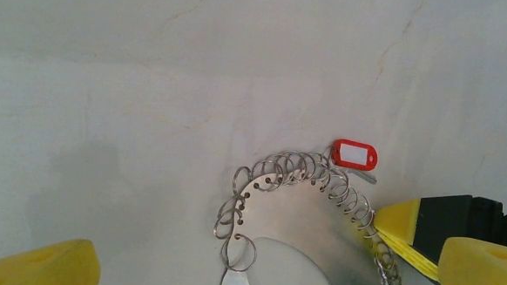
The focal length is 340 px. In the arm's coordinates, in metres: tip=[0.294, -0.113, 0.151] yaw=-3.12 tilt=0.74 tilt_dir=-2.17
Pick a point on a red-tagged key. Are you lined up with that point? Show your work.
Red-tagged key: at (350, 154)
Spot straight below the gripper: (167, 210)
Offset right in the picture ≈ 0.143 m
Offset up in the picture ≈ 0.036 m
Picture right, in the arm's axes = (cos(yaw), sin(yaw)) = (cos(-3.12), sin(-3.12)) = (-1.000, -0.022)
Picture up, in the arm's axes = (-sin(yaw), cos(yaw)) = (0.022, -1.000)
Move = offset right × picture right + offset up × picture up = 0.143 × (-1.000, -0.022) + 0.036 × (0.022, -1.000) = (-0.142, -0.039) m
New position = tip + move = (0.294, -0.113) + (-0.142, -0.039) = (0.152, -0.152) m
Length of the move = √((-0.142)² + (-0.039)²) = 0.147 m
Lined up (within 0.02 m)? 0.147 ≥ 0.02, so no
